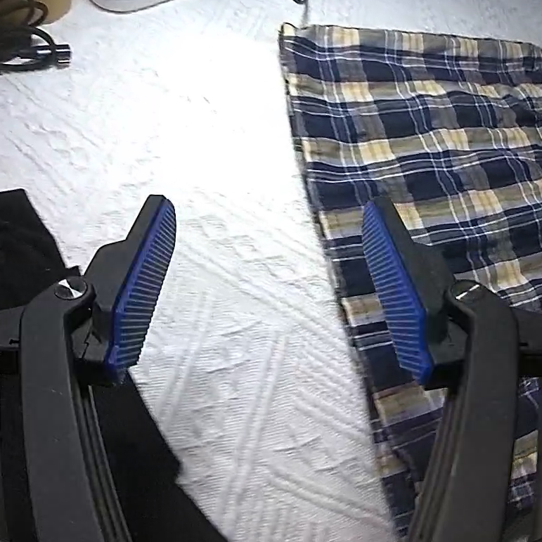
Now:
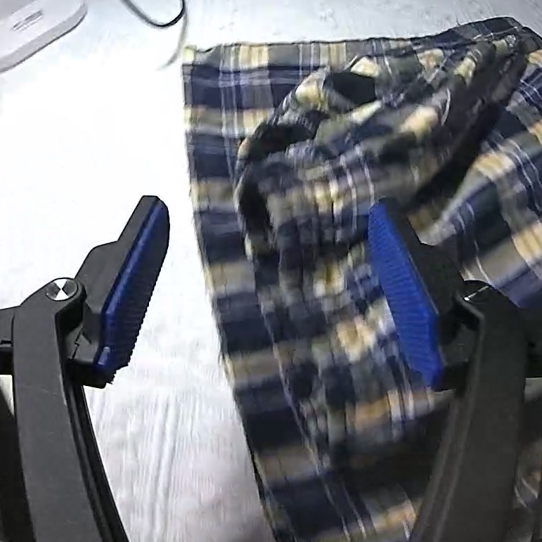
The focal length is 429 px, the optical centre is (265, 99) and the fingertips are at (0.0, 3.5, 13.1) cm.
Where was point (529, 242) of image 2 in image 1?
out of view
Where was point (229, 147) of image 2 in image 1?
[332, 112]
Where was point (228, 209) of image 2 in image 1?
[337, 164]
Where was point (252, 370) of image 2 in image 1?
[370, 311]
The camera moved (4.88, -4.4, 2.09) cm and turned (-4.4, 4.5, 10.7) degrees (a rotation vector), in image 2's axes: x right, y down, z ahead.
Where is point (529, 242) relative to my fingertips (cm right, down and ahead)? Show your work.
In image 1: out of view, so can't triangulate
Estimated depth ≈ 15.3 cm
Right of the camera ≈ 11.4 cm
Down from the camera ≈ 6.2 cm
Offset = (right, down, depth) - fingertips = (11.4, 6.2, 15.3) - (0.0, 3.5, 13.1) = (11.4, 2.7, 2.2) cm
Would the fingertips close on that exact spot? no
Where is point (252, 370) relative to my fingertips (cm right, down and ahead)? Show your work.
In image 1: (370, 311)
Lens distortion: too large to triangulate
Estimated depth ≈ 14.8 cm
Right of the camera ≈ -0.6 cm
Down from the camera ≈ 10.9 cm
Offset = (right, down, depth) - fingertips = (-0.6, 10.9, 14.8) - (0.0, 3.5, 13.1) = (-0.6, 7.4, 1.7) cm
Would the fingertips close on that exact spot? no
